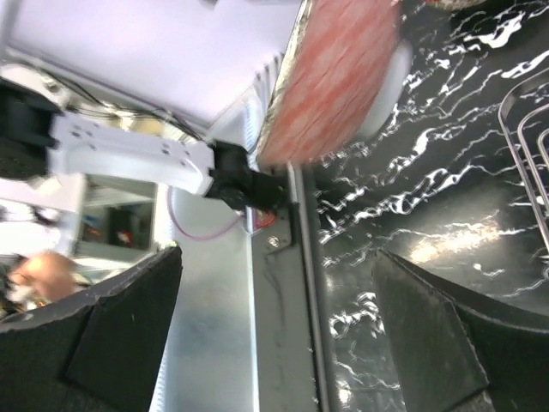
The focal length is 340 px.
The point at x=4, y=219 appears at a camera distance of 264.3 centimetres.
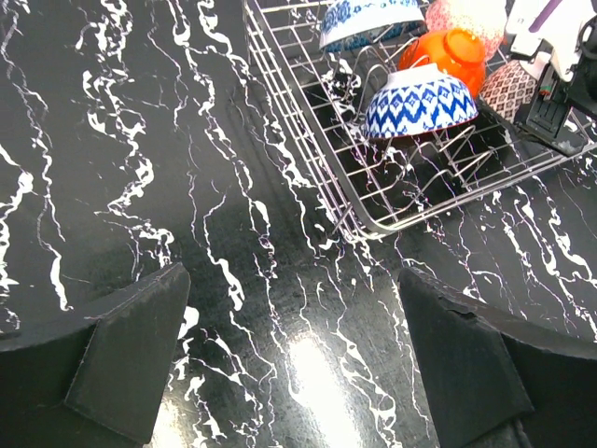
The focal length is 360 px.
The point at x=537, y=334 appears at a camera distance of 7.9 centimetres.
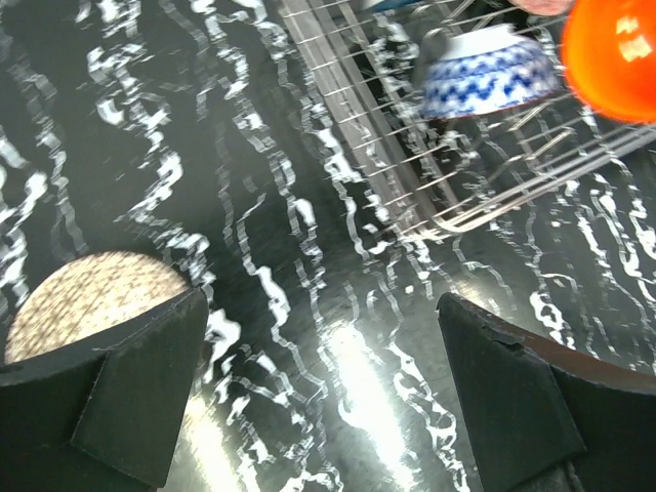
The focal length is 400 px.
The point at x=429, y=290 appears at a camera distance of 38.0 centimetres.
